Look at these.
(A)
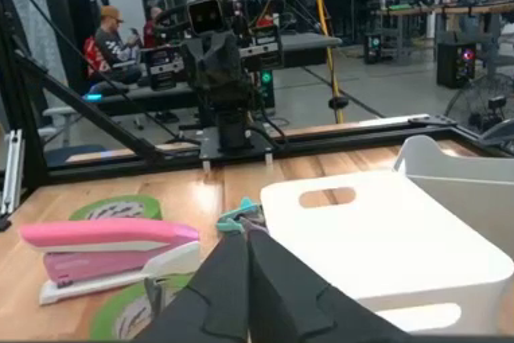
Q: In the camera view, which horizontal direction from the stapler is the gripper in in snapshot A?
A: right
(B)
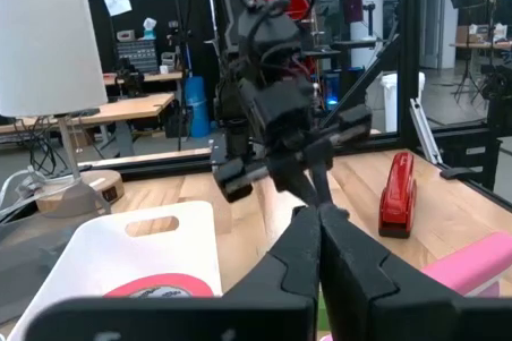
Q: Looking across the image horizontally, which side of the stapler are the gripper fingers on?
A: left
